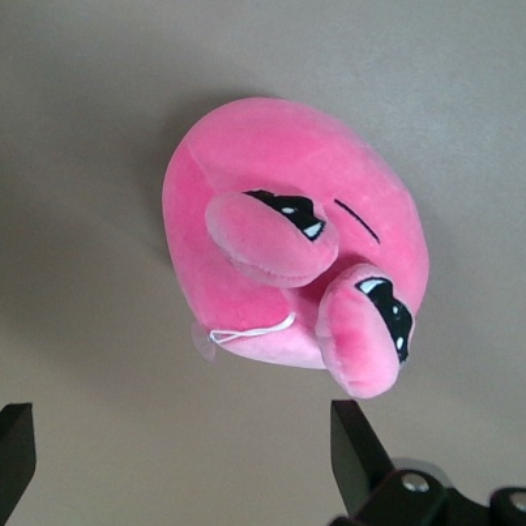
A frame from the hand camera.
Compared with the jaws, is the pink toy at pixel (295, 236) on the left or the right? right
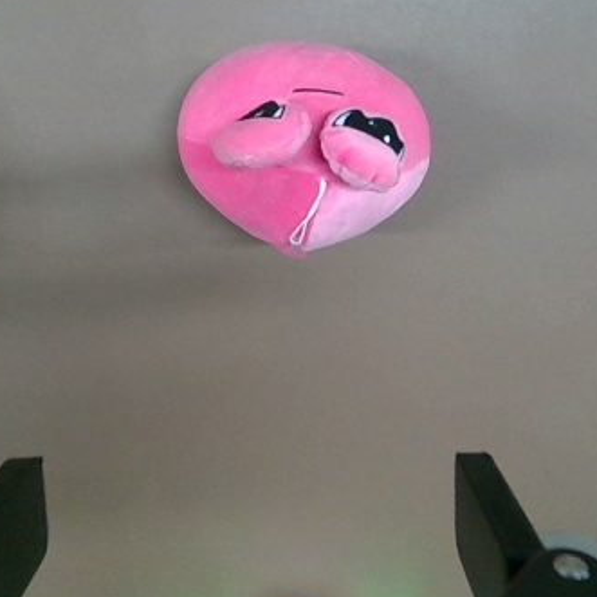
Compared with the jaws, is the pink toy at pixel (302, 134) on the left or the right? right
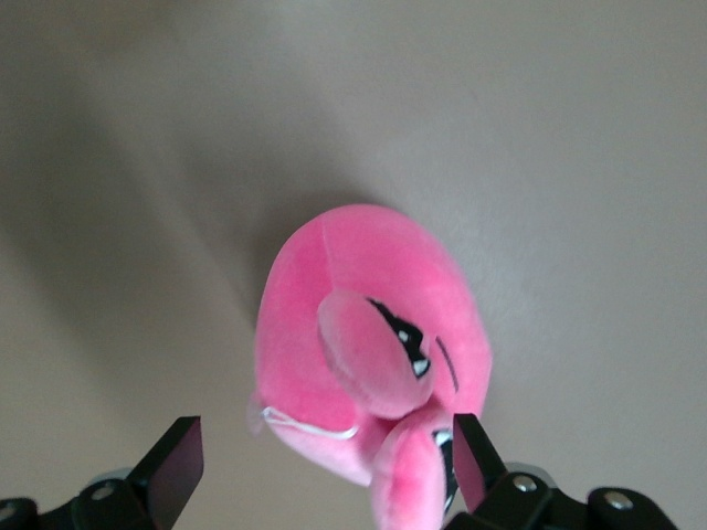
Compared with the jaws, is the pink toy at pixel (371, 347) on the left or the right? right
